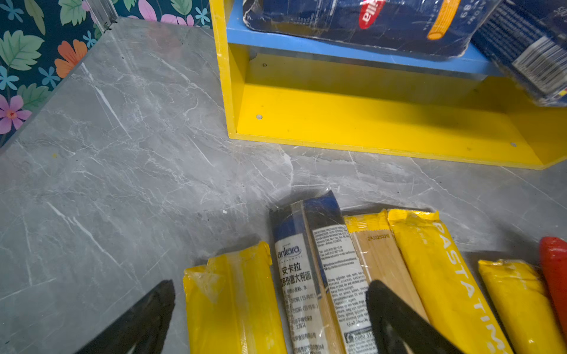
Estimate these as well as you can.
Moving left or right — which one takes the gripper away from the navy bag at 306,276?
left
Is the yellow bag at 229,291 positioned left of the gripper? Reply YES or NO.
YES
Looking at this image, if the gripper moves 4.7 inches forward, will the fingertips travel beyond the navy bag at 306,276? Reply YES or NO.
YES
